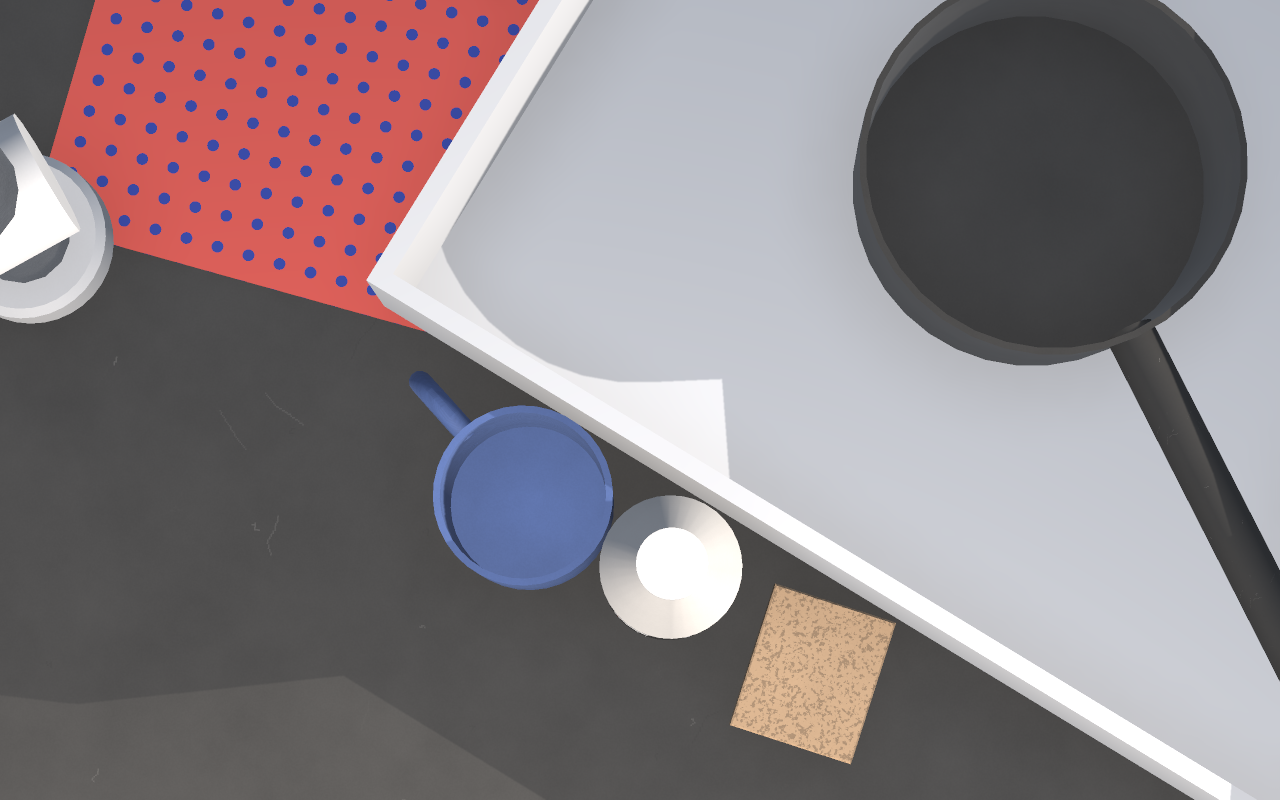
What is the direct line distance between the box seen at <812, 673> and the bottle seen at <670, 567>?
about 0.17 meters
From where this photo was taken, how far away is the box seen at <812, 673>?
about 1.74 meters
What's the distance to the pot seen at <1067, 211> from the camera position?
about 1.77 meters
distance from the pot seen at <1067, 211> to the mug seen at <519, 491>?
about 0.28 meters
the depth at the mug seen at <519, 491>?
about 1.76 meters
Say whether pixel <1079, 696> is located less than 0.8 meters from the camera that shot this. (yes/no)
no
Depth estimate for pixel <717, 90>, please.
about 1.77 meters
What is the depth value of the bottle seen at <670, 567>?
about 1.59 meters
